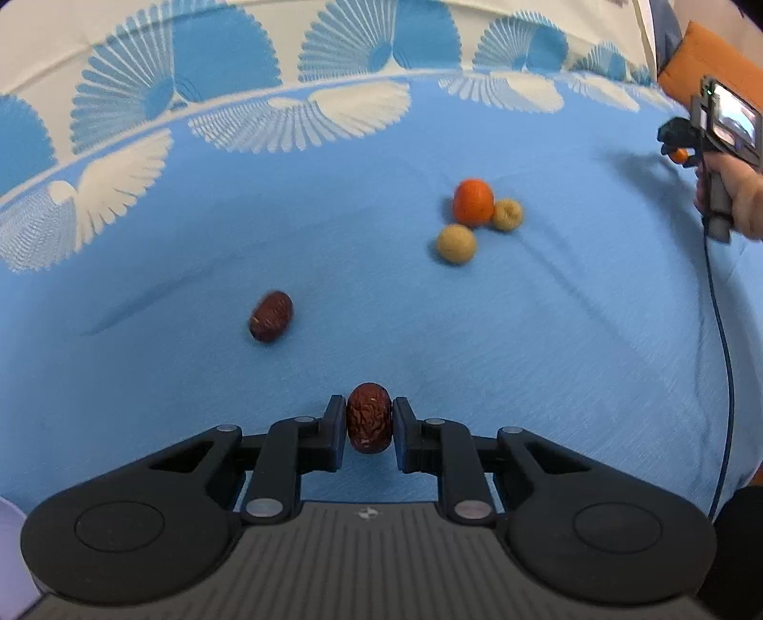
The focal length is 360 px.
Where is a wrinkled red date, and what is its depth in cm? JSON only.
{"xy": [369, 418], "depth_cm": 13.9}
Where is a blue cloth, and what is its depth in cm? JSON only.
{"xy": [525, 358], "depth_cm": 19.3}
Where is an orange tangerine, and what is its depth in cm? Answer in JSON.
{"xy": [472, 201], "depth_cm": 24.2}
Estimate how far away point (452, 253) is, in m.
0.226
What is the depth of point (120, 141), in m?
0.307
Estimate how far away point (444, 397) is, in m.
0.181
